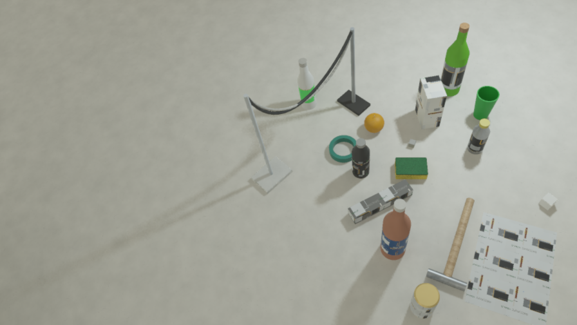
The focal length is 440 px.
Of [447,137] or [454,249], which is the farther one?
[447,137]

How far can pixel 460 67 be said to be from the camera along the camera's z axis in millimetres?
1526

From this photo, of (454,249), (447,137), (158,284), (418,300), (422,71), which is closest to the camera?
(418,300)

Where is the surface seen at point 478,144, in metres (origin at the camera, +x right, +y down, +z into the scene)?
(0.627, -0.059, 1.459)

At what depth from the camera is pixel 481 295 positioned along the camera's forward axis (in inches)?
49.65

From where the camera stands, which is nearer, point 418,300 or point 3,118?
point 418,300

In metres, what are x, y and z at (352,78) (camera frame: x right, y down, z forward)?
(0.228, -0.297, 1.573)

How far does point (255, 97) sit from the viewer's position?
5.849ft

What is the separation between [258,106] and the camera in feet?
4.190

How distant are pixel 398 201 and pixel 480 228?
0.411 m

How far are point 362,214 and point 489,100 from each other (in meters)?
0.624

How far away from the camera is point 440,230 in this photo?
4.528 feet

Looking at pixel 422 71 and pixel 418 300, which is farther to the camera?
pixel 422 71

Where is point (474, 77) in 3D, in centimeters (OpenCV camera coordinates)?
(71.1, -32.3, 168.4)

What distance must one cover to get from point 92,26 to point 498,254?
2.047 m

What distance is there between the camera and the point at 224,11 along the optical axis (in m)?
2.102

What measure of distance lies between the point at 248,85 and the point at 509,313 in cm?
122.6

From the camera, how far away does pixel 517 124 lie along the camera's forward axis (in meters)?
1.547

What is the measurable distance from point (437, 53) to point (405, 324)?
1.076 m

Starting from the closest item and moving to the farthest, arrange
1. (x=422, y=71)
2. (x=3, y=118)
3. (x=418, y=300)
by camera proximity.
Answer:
(x=418, y=300) → (x=422, y=71) → (x=3, y=118)

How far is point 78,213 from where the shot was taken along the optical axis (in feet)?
5.250

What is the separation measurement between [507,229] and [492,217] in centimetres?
5.2

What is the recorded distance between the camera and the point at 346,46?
4.675ft
